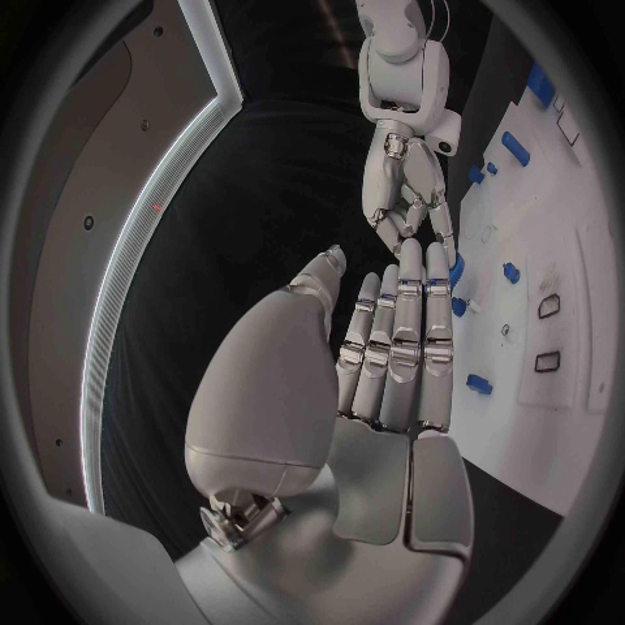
(1) So how far away from us is pixel column 253, row 283 in this picture? Give it in m.
Solution: 0.631 m
(2) How far are pixel column 457, row 374 and pixel column 190, row 337 from each other? Give it in m.
Solution: 0.829 m
(3) Which is further off, pixel column 224, row 193 or pixel column 205, row 311?
Solution: pixel column 224, row 193
